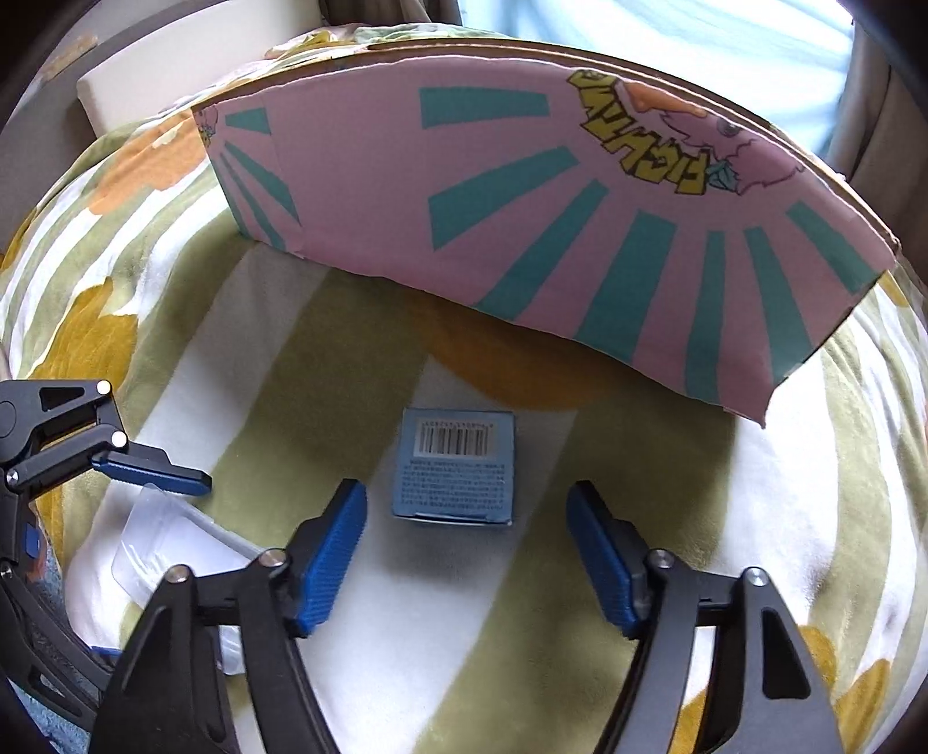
required jaw opening for the blue carton: 38mm
the blue carton observed depth: 108mm
3D distance between the blue carton at (456, 470) and the green-and-white blanket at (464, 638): 62mm
the green-and-white blanket distance to camera: 104mm
